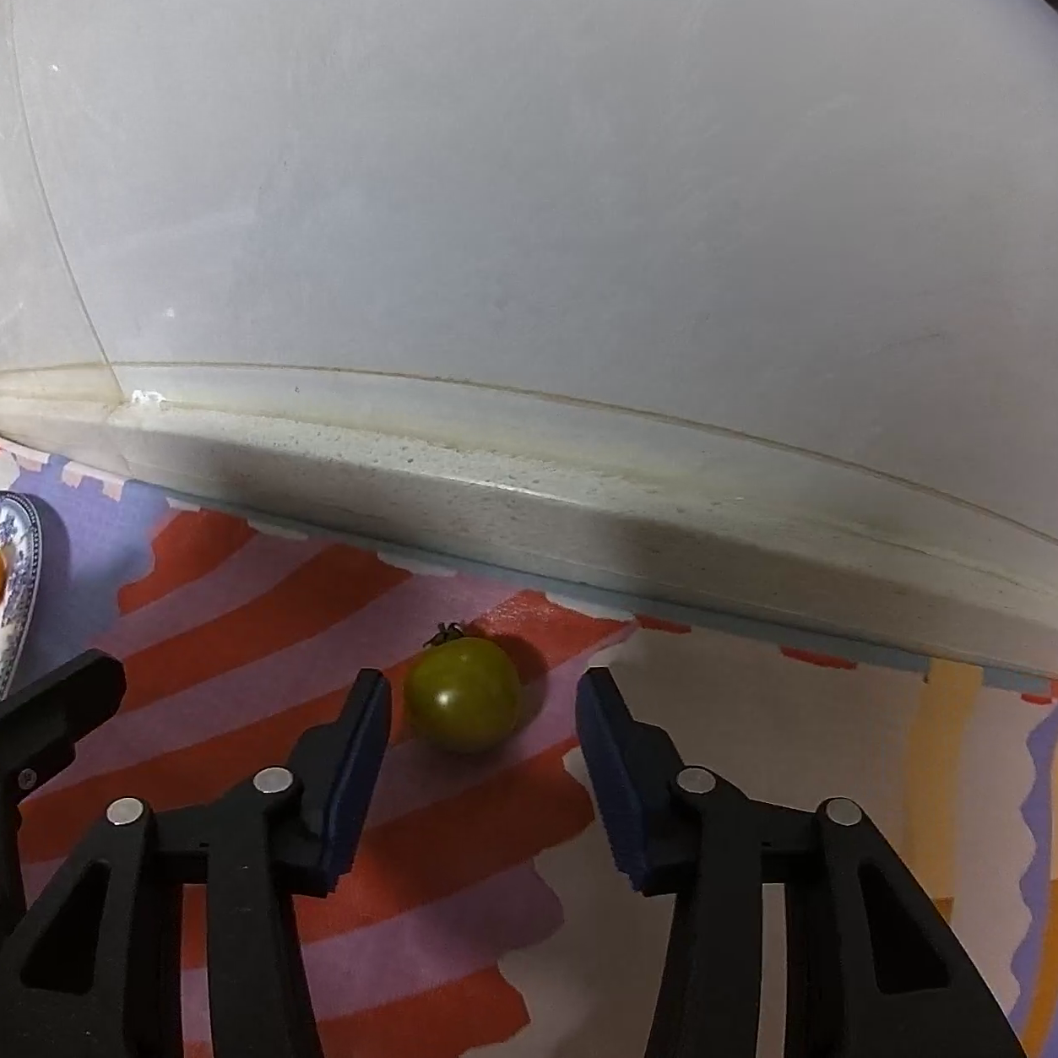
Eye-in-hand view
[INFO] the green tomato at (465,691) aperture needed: 0.03 meters
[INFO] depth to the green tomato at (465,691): 0.11 meters
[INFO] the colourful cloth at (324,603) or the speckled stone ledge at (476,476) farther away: the colourful cloth
